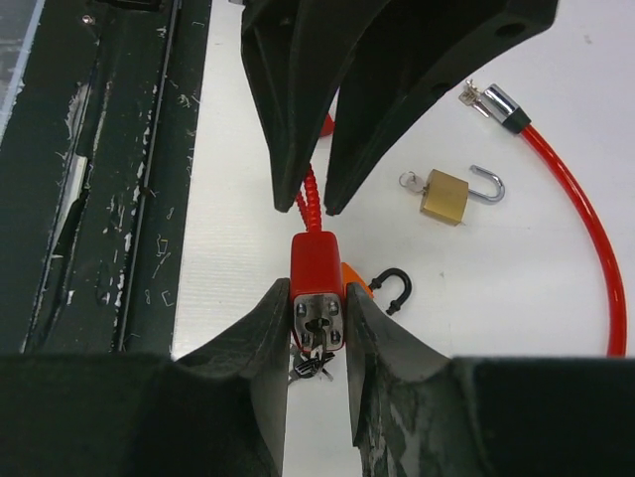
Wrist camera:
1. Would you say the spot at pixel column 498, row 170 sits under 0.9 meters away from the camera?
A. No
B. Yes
B
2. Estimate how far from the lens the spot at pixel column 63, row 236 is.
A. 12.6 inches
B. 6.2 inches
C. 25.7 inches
A
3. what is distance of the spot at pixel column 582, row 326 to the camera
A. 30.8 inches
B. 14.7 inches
B
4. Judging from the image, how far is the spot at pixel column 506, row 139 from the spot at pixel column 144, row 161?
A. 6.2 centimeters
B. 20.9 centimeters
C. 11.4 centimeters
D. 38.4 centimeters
D
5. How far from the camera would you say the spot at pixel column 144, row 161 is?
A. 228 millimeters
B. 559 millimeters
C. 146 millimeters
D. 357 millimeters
D
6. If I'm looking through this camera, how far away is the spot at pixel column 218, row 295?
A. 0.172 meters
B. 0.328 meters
B
